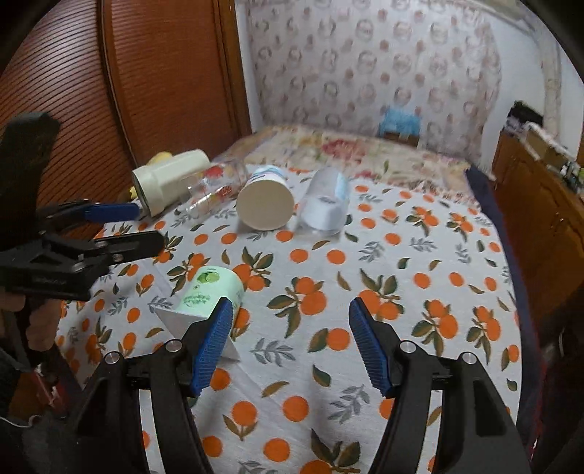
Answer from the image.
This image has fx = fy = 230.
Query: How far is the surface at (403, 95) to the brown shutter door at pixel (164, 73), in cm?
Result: 180.8 centimetres
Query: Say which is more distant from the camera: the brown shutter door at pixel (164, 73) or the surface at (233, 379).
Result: the brown shutter door at pixel (164, 73)
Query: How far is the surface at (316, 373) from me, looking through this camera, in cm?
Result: 16.2 centimetres
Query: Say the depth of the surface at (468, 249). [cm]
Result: 23.5 centimetres
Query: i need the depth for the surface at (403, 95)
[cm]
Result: 144.7 centimetres
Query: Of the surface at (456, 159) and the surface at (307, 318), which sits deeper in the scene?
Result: the surface at (456, 159)
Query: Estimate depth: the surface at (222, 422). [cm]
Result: 13.3 centimetres
